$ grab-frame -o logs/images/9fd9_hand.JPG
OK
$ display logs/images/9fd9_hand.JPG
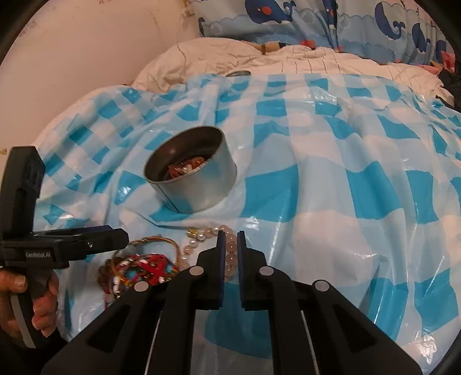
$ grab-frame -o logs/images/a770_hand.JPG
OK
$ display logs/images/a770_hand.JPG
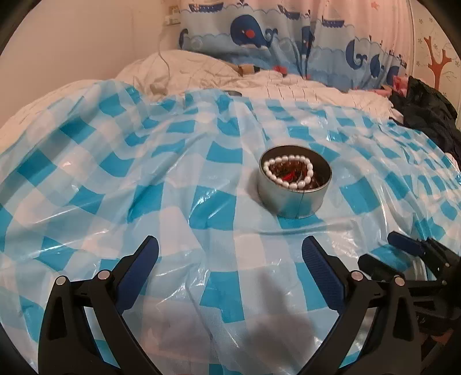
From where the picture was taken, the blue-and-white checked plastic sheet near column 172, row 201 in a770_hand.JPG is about 0.213 m away.
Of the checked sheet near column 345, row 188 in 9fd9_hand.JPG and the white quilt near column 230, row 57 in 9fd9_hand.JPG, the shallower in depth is the checked sheet.
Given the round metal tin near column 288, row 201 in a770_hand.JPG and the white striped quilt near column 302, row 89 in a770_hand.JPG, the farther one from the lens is the white striped quilt.
